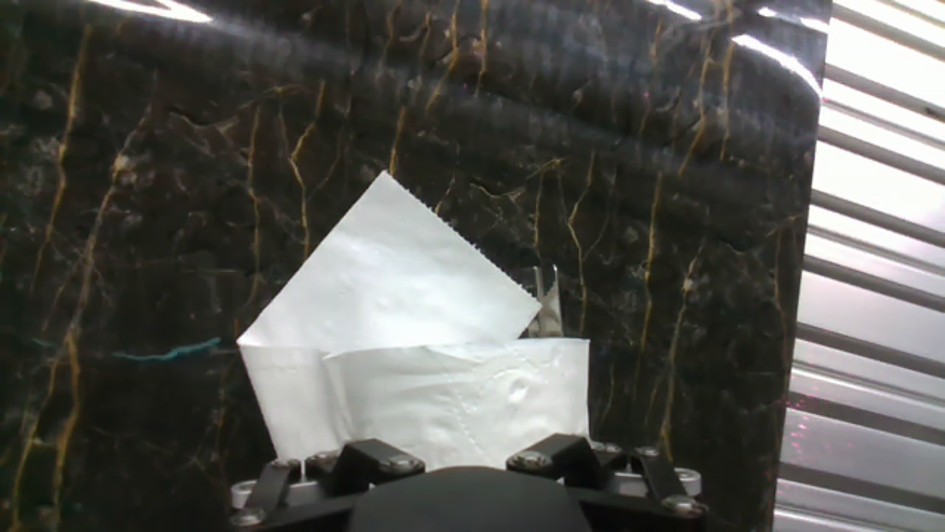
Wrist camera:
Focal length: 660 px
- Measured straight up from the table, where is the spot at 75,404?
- 0 mm
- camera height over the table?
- 322 mm
